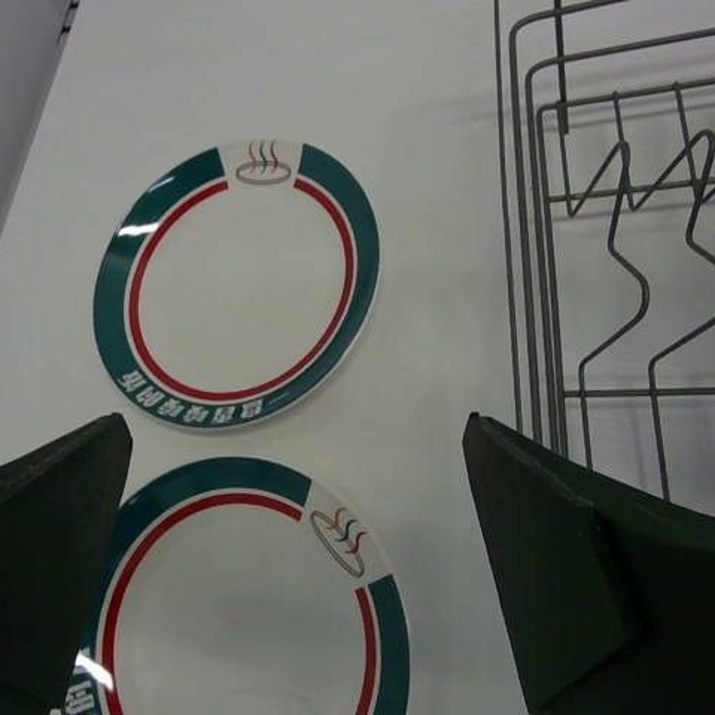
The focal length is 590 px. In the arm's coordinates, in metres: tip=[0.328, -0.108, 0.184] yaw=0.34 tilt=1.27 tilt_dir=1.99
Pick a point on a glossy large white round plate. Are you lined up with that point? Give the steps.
Glossy large white round plate: at (249, 602)
Going straight down, the gripper lands at: (398, 514)
Offset right in the image ≈ -0.084 m
Offset up in the image ≈ -0.042 m
Image right, in the arm's axes = (cos(yaw), sin(yaw)) = (cos(0.34), sin(0.34)) = (0.943, 0.333)
Image up, in the arm's axes = (-sin(yaw), cos(yaw)) = (-0.333, 0.943)
Move = offset right × image right + offset up × image up = -0.084 × (0.943, 0.333) + (-0.042) × (-0.333, 0.943) = (-0.065, -0.068) m
Goal = tip + move = (0.328, -0.108) + (-0.065, -0.068) = (0.263, -0.176) m
Distance to move = √((-0.065)² + (-0.068)²) = 0.094 m
Lined up (within 0.02 m)? 0.094 ≥ 0.02, so no
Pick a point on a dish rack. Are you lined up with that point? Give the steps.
Dish rack: at (647, 175)
Going straight down, the gripper lands at: (398, 514)
Offset right in the image ≈ 0.153 m
Offset up in the image ≈ 0.175 m
Image right, in the arm's axes = (cos(yaw), sin(yaw)) = (cos(0.34), sin(0.34)) = (0.943, 0.333)
Image up, in the arm's axes = (-sin(yaw), cos(yaw)) = (-0.333, 0.943)
Move = offset right × image right + offset up × image up = 0.153 × (0.943, 0.333) + 0.175 × (-0.333, 0.943) = (0.086, 0.216) m
Goal = tip + move = (0.328, -0.108) + (0.086, 0.216) = (0.414, 0.108) m
Distance to move = √(0.086² + 0.216²) = 0.232 m
Lined up (within 0.02 m)? 0.232 ≥ 0.02, so no
